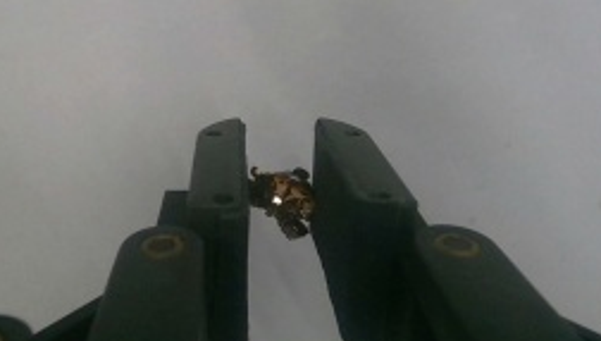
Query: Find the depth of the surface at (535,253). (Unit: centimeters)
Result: 15 cm
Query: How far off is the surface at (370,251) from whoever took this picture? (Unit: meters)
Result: 0.08 m
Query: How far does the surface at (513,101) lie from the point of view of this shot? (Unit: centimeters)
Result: 15 cm
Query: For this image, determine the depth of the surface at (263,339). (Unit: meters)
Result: 0.14 m
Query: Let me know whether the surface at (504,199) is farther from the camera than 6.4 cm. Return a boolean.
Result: True
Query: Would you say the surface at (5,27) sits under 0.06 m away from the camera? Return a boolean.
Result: False
